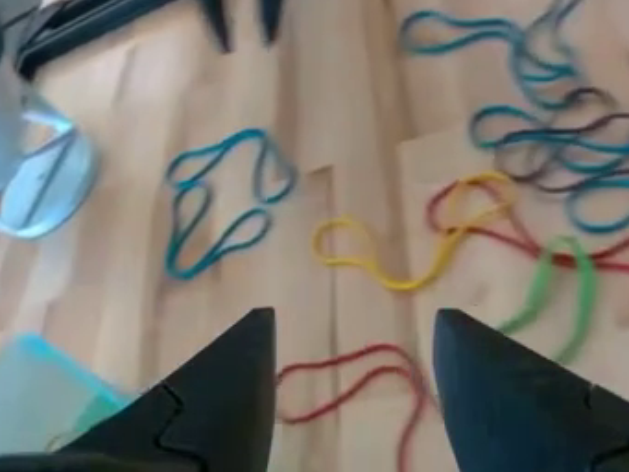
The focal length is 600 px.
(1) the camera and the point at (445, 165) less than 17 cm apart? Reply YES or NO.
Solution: NO
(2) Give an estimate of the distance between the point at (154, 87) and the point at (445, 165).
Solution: 30.1 cm
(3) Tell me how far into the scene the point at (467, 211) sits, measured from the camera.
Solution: 32.0 cm
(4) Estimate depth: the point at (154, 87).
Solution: 52.8 cm
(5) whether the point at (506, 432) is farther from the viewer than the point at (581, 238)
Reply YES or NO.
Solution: NO
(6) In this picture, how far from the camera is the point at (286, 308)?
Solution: 34.1 cm
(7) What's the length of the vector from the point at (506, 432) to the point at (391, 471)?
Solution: 20.9 cm
